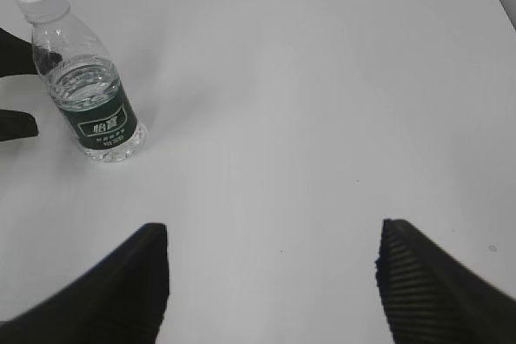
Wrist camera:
- If you kept only the pixel columns with index above width / 2, would the bottle at pixel column 78, row 73 still be visible?
- no
- Cropping in from just one edge, from which edge, top or bottom, would the white cap at pixel column 43, row 3 survive longer than the bottle at pixel column 78, row 73?
- bottom
- If paint floods the photo upward from the bottom, does the white cap at pixel column 43, row 3 stay clear of it longer than the bottle at pixel column 78, row 73?
- yes
